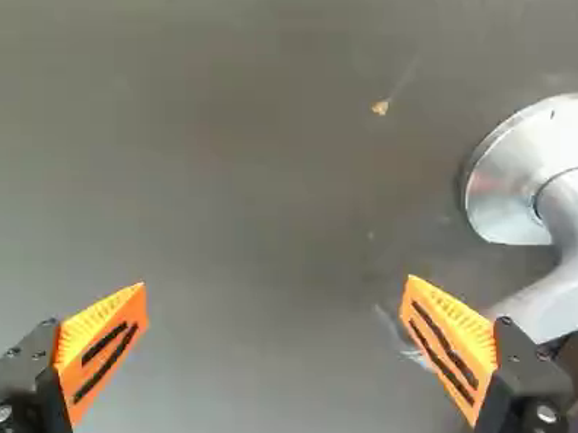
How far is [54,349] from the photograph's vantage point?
0.389 feet

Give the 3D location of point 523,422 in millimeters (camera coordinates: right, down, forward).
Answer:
(69, 61, 106)

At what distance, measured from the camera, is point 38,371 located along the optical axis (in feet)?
0.358

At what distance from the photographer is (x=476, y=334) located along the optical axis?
137 millimetres

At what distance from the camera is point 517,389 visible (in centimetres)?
11.4

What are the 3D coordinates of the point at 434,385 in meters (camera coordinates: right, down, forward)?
(0.121, 0.142, 0.298)

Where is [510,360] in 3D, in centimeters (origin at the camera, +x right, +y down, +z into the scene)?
(7.4, 4.8, 12.0)

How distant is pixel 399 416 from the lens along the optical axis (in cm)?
32.8

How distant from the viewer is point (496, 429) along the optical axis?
0.118 meters

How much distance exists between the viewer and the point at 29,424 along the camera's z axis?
9.9 cm

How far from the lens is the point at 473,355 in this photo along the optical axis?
0.130 meters

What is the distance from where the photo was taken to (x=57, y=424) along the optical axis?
113 millimetres
